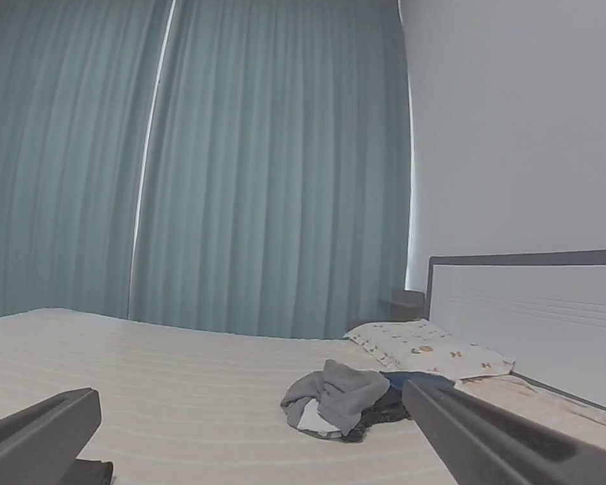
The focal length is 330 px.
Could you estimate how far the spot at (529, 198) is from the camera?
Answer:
45 inches or so.
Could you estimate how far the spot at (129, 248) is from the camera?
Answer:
72 inches or so.
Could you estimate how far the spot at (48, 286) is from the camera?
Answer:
67 inches or so.
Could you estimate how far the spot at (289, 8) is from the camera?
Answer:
81 inches or so.
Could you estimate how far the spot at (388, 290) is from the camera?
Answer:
83 inches or so.
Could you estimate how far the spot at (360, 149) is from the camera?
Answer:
83 inches or so.
